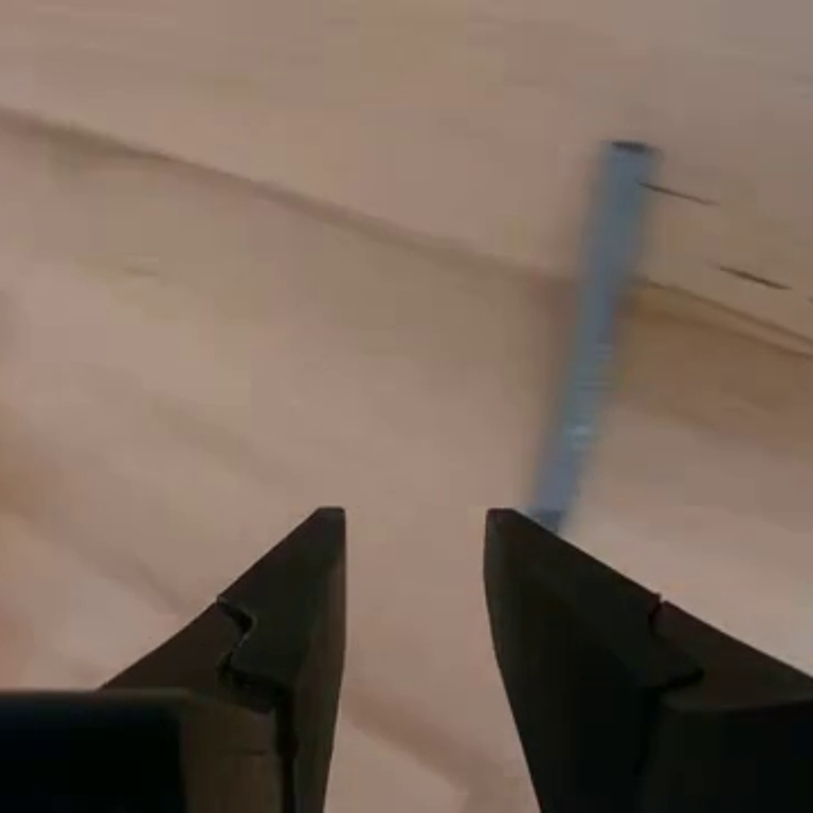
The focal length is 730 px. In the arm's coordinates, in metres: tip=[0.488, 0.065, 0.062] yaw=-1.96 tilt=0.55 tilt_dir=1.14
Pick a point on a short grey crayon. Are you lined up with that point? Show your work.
Short grey crayon: at (586, 339)
Spot straight below the gripper: (546, 421)
Error right in the picture ≈ 0.006 m
Error up in the picture ≈ 0.019 m
Picture right, in the arm's axes = (cos(yaw), sin(yaw)) = (cos(-1.96), sin(-1.96)) = (-0.379, -0.925)
Picture up, in the arm's axes = (-sin(yaw), cos(yaw)) = (0.925, -0.379)
Move = error right × picture right + error up × picture up = 0.006 × (-0.379, -0.925) + 0.019 × (0.925, -0.379) = (0.015, -0.013) m
New position = tip + move = (0.488, 0.065) + (0.015, -0.013) = (0.503, 0.052) m
Length of the move = √(0.015² + (-0.013)²) = 0.01985 m
Lined up (within 0.02 m)? 0.01985 < 0.02, so yes
